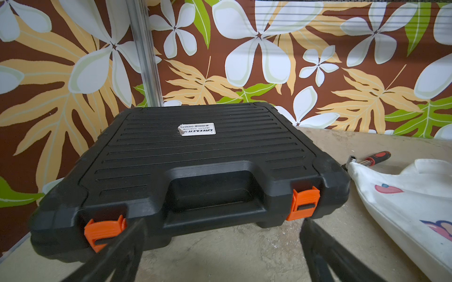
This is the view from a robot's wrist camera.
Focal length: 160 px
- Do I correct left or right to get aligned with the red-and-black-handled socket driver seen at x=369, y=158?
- Right
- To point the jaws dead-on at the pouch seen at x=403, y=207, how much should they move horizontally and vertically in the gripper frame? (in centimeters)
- 24.1 cm right, 8.5 cm down
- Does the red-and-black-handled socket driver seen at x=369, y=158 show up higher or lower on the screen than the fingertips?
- Higher
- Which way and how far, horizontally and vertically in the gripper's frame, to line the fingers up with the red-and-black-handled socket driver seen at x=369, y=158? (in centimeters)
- 30.3 cm right, 9.7 cm down
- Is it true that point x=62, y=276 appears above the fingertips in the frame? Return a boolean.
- False
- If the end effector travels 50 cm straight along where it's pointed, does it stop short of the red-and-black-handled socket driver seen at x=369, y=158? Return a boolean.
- False
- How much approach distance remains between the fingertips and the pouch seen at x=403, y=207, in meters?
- Around 0.087 m
